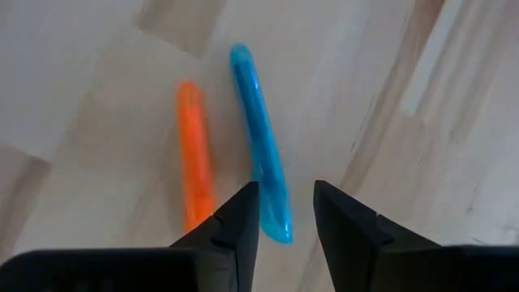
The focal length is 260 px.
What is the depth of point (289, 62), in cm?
11.8
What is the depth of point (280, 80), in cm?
11.8
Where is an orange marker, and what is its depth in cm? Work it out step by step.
Location: (192, 154)
Opposite edges: (181, 157), (209, 155)
Size in the image = sqrt((209 - 181)^2 + (157 - 155)^2) = 28 px
True size ≈ 1.2 cm
Depth = focal length * true size / size in the image = 260 * 1.2 / 28 = 11.1 cm
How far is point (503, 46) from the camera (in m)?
0.129
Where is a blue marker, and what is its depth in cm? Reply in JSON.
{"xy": [259, 142], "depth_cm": 11.3}
